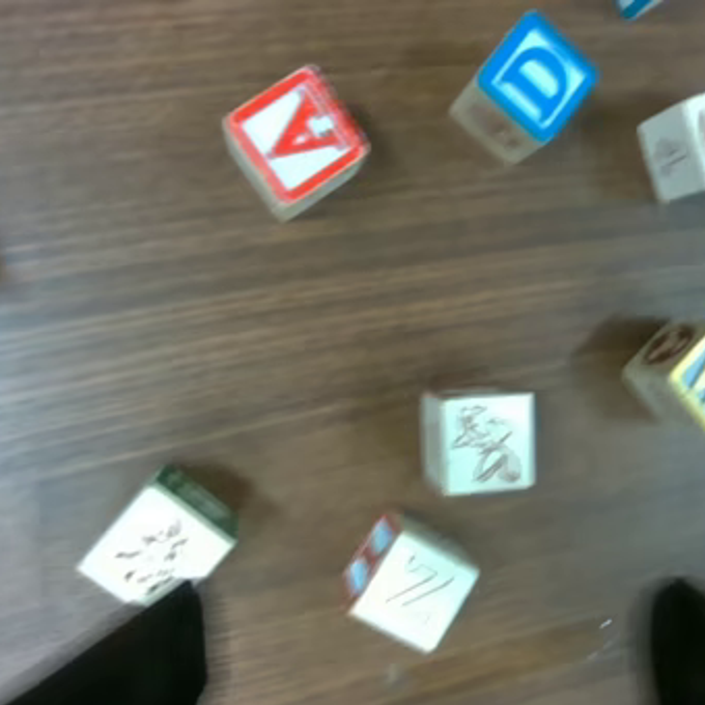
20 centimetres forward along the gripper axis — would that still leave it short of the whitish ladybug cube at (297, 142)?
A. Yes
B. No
B. No
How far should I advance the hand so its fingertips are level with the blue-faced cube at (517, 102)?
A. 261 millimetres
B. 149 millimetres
B. 149 millimetres
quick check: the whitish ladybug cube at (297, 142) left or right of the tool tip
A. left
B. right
A. left
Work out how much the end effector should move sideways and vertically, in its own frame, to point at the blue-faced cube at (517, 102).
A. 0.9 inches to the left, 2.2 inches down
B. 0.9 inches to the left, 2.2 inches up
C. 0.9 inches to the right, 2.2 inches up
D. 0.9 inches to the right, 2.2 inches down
C. 0.9 inches to the right, 2.2 inches up
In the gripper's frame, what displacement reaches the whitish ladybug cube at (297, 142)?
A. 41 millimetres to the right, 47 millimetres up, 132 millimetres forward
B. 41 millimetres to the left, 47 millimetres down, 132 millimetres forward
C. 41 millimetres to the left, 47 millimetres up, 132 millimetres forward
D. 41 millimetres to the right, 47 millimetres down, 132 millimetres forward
C. 41 millimetres to the left, 47 millimetres up, 132 millimetres forward
